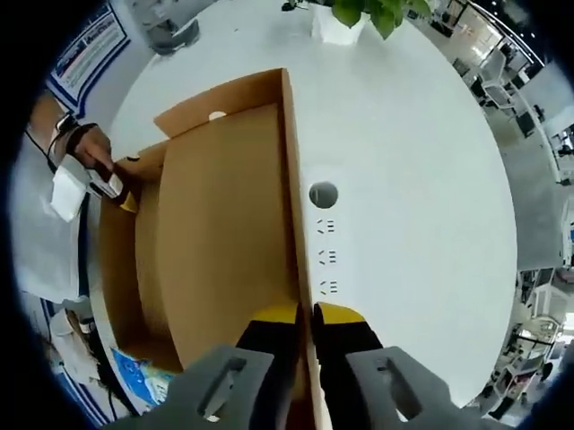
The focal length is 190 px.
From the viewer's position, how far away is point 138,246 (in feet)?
0.749

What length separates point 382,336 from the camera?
23.6cm

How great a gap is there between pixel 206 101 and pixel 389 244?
301 millimetres

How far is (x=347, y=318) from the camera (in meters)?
0.089

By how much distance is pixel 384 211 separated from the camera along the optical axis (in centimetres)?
26.5

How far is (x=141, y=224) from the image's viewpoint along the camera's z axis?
234mm

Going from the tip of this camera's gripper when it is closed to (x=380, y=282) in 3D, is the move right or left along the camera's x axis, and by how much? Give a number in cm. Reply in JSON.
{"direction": "right", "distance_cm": 10.9}

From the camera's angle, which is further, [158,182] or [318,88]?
[318,88]

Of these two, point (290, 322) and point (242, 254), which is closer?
point (290, 322)

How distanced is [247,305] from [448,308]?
1.165 feet

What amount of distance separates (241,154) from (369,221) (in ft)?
0.638

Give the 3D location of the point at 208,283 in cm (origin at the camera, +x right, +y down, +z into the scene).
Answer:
(-7.8, 5.5, 14.4)

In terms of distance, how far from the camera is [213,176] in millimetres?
161

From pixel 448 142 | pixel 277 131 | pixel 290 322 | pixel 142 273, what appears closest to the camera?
pixel 290 322

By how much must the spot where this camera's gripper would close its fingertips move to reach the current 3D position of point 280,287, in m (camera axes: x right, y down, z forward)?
(-0.025, -0.005, 0.008)

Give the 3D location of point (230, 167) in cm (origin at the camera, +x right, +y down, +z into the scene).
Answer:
(-6.2, -4.7, 16.0)

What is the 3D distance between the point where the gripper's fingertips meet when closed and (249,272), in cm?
5.3

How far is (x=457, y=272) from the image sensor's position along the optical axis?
25.4 centimetres

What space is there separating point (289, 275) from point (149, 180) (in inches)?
11.15

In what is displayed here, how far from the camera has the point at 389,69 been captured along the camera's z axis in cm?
32.2

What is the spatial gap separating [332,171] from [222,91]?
0.185 m

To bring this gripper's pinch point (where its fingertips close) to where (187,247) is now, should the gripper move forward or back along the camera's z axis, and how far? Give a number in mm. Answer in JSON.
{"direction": "forward", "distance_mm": 25}

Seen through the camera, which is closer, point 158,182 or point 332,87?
point 158,182

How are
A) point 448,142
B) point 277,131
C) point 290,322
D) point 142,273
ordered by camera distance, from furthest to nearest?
point 448,142, point 142,273, point 277,131, point 290,322

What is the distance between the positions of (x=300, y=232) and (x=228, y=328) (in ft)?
0.344

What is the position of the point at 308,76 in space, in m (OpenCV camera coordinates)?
(0.019, -0.288, 0.301)

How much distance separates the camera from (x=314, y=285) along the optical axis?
0.803 ft
